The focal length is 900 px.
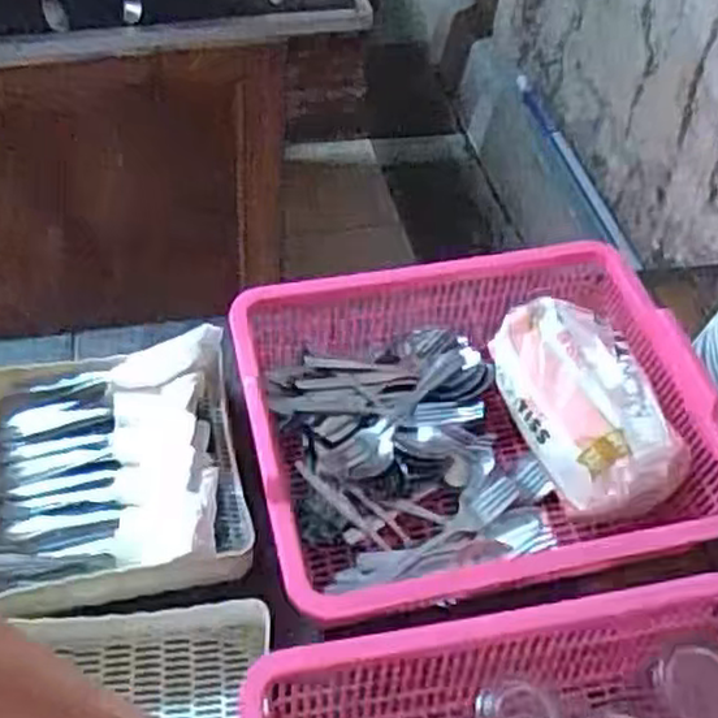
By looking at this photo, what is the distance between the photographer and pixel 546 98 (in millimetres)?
1978

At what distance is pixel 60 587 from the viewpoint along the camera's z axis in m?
0.711

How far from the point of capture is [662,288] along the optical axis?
1069mm

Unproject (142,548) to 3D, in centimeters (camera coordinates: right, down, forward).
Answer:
(-17.1, 14.8, 72.3)

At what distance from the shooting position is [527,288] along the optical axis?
0.898 metres

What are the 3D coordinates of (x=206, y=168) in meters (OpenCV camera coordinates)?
(-0.221, -0.276, 1.276)

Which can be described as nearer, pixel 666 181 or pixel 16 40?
pixel 16 40

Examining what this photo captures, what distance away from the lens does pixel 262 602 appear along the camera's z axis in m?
0.714

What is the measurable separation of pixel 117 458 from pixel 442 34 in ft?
5.965

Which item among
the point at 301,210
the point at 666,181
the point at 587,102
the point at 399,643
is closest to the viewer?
the point at 399,643

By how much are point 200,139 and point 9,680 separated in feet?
3.016

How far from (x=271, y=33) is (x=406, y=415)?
0.556m

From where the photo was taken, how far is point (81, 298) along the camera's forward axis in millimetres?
1424

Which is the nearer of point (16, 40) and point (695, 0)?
point (16, 40)

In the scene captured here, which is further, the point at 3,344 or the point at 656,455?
the point at 3,344

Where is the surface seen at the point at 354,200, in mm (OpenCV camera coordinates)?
(-11, -382, 2138)

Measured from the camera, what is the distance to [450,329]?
0.908 meters

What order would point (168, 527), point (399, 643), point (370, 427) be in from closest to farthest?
point (399, 643)
point (168, 527)
point (370, 427)

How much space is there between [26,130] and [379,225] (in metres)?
1.083

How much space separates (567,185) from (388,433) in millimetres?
1278

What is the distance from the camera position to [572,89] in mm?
1904

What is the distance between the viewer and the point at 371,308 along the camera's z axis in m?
0.875

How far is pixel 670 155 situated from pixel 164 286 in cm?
94.0
